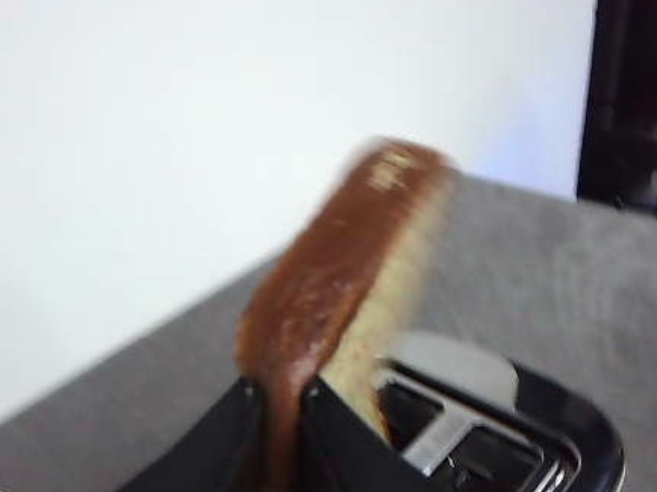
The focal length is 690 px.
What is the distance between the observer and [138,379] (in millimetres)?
679

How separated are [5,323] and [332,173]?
0.47 metres

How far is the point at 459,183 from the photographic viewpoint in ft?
3.38

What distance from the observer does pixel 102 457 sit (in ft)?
1.93

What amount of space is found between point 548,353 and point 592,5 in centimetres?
101.3

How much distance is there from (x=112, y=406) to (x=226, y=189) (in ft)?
0.90

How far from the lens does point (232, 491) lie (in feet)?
0.32

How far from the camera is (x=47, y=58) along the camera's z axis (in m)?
0.57

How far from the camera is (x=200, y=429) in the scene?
0.335ft

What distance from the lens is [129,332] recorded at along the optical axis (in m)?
0.73

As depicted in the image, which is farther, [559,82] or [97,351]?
[559,82]

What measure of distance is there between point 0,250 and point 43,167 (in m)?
0.08

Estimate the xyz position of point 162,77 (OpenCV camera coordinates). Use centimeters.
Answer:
(-16.4, -16.7, 67.3)

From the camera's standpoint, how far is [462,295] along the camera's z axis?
774mm

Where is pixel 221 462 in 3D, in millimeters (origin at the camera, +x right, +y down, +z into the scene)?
(-15, 30, 94)

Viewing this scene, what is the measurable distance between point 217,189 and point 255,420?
68.4 cm

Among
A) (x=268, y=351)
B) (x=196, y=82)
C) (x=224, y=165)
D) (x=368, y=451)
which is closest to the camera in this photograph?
(x=368, y=451)

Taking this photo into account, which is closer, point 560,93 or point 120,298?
point 120,298

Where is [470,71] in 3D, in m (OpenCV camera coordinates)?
(0.228, -0.283, 1.139)

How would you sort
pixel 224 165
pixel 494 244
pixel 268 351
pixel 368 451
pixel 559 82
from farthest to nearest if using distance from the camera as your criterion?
pixel 559 82
pixel 494 244
pixel 224 165
pixel 268 351
pixel 368 451

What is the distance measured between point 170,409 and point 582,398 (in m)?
0.40

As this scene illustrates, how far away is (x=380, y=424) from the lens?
1.177 ft
